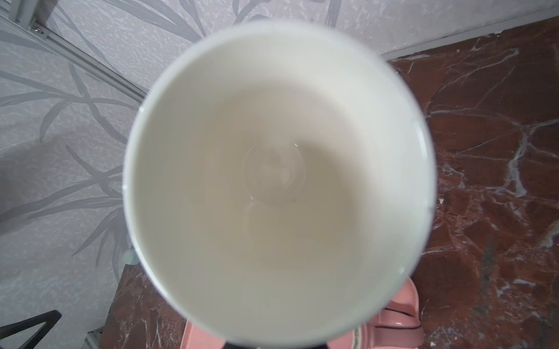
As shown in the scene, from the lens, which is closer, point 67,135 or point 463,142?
point 463,142

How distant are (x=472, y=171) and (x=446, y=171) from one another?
0.084 ft

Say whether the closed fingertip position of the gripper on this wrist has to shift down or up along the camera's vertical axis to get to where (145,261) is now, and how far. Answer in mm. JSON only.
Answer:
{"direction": "up", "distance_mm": 29}

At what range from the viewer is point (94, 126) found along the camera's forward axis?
1.998 ft

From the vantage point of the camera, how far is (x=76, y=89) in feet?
1.876

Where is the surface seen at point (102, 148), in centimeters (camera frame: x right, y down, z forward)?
(-54.5, -8.2, 62.6)

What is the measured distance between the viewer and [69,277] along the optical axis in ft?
1.887

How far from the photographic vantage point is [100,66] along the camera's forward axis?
0.589 m

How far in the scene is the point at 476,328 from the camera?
0.700 ft

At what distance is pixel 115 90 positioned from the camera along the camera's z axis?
0.647 m

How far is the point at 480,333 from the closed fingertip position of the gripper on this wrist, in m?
0.274

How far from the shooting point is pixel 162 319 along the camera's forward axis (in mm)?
462

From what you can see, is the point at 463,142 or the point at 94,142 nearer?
the point at 463,142

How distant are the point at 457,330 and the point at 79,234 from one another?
87.2 centimetres

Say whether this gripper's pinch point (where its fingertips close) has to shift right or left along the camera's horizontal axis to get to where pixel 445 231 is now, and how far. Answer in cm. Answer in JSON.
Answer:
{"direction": "right", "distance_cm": 22.0}

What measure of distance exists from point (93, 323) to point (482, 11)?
1.160 metres

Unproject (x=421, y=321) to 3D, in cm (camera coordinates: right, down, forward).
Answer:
(18.0, 16.4, 23.7)

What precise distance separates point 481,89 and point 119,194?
36.25 inches

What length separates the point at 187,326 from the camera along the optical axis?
15.82 inches

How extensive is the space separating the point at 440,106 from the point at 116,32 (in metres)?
0.692

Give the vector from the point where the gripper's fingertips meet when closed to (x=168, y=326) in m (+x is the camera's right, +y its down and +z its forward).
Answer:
(-0.237, 0.268, 0.349)

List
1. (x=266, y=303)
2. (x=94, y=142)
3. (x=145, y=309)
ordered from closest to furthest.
(x=266, y=303) < (x=145, y=309) < (x=94, y=142)

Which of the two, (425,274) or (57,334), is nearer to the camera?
(425,274)

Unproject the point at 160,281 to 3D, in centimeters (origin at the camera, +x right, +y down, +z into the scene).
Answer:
(-3.0, 2.6, 5.3)

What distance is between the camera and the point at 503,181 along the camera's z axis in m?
0.236

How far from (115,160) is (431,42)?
34.47 inches

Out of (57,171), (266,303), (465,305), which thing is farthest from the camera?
(57,171)
